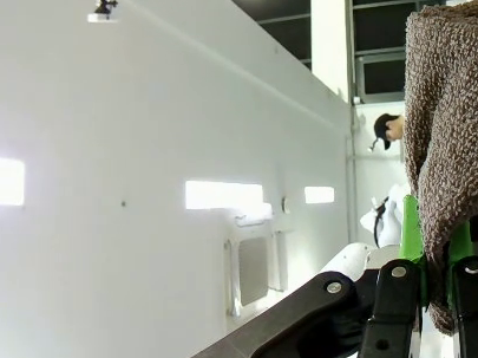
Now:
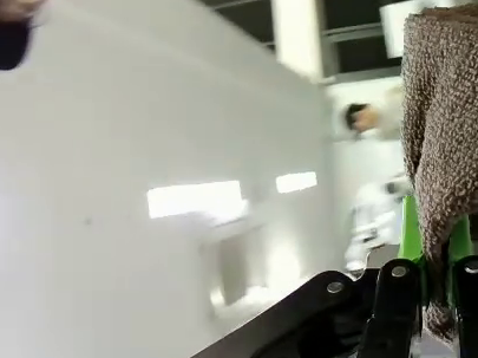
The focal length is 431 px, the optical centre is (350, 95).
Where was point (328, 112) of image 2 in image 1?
[355, 131]
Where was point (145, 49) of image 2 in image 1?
[192, 47]
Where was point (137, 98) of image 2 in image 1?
[181, 92]
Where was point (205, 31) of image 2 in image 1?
[247, 38]
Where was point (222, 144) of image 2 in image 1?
[254, 147]
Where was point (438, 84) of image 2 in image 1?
moved
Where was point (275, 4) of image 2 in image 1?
[313, 23]
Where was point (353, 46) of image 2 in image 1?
[383, 68]
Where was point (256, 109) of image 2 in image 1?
[288, 119]
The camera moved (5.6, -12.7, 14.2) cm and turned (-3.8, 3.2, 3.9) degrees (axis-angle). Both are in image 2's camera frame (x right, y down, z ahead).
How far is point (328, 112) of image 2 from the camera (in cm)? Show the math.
Match in image 1: (355, 131)
Lens distortion: small
Corrected for the turn = (355, 131) rotated by (3.8, -3.2, -3.9) degrees = (332, 103)
Shift in y = 103 - 112 = -9 px, too small to triangulate
Estimated depth: about 640.9 cm
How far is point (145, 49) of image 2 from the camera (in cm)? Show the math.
Match in image 1: (192, 47)
Lens distortion: too large to triangulate
Estimated depth: about 245.4 cm
